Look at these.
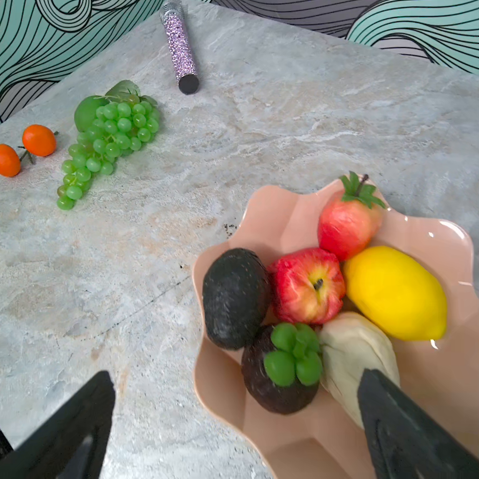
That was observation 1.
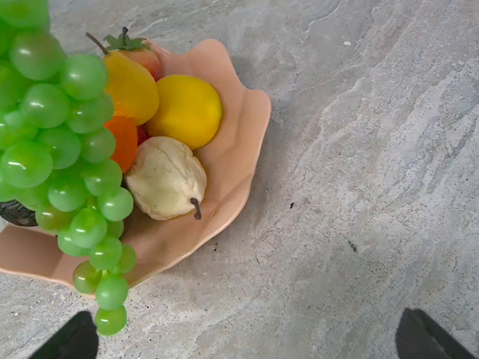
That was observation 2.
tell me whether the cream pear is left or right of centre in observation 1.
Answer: Right
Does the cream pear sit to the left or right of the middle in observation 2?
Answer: Left
